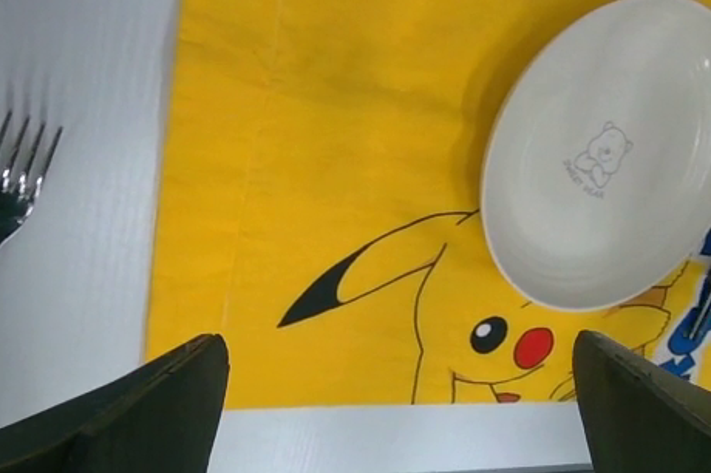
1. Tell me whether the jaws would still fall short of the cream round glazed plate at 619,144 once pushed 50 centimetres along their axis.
No.
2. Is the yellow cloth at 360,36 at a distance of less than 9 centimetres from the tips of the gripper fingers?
No.
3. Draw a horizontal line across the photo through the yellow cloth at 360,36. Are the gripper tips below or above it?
Below.
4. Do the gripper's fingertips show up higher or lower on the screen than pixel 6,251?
Lower.
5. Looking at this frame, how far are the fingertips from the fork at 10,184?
Around 22.7 centimetres.
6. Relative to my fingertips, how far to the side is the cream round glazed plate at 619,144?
Right 14.2 centimetres.
